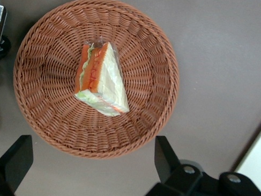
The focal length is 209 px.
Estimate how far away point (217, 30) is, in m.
0.40
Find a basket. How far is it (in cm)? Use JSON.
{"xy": [152, 47], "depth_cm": 37.3}
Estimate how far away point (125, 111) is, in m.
0.40
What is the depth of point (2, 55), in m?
0.39
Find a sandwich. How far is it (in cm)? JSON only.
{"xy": [98, 81], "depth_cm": 29.1}
